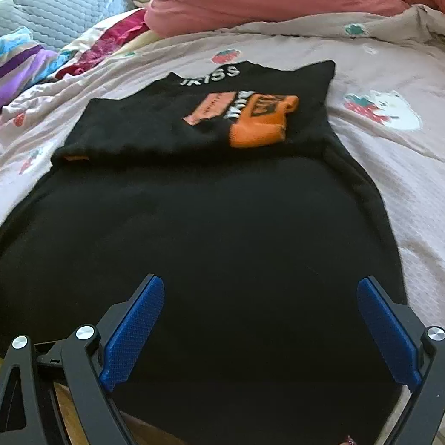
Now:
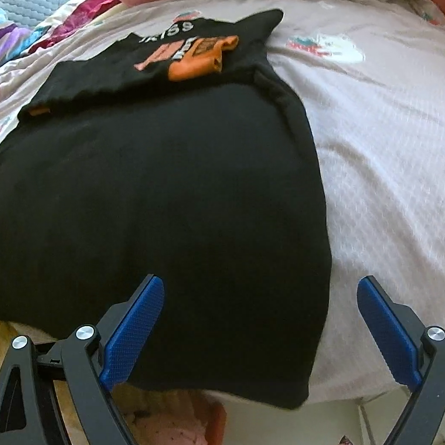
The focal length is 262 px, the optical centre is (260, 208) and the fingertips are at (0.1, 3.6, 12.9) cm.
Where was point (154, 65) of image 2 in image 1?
[209, 123]
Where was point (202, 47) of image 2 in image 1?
[260, 106]
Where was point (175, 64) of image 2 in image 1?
[235, 127]
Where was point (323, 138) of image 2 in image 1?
[402, 235]
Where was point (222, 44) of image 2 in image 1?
[284, 107]
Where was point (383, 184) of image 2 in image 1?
out of view
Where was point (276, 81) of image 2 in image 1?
[352, 165]
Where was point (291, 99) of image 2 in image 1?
[370, 189]
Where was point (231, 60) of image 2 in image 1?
[295, 126]
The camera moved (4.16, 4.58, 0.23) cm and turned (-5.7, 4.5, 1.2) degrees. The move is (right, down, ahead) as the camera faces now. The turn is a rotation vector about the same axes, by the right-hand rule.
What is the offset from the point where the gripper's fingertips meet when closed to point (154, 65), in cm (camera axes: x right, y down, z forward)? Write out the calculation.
Match in image 1: (209, 123)
Lens distortion: too large to triangulate
Depth by eye ≈ 23.2 cm
Right of the camera ≈ -11.3 cm
Down from the camera ≈ -15.3 cm
Offset = (right, down, depth) − fingertips = (-11.3, -15.3, 23.2) − (0.1, 3.6, 12.9) = (-11.4, -18.9, 10.3) cm
If I closed now, would that point be between the fingertips? no
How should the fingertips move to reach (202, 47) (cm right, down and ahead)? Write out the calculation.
Match in image 1: (260, 106)
Lens distortion: too large to triangulate
Depth by eye ≈ 24.4 cm
Right of the camera ≈ -6.4 cm
Down from the camera ≈ -17.8 cm
Offset = (right, down, depth) − fingertips = (-6.4, -17.8, 24.4) − (0.1, 3.6, 12.9) = (-6.5, -21.4, 11.5) cm
If I closed now, would that point be between the fingertips? no
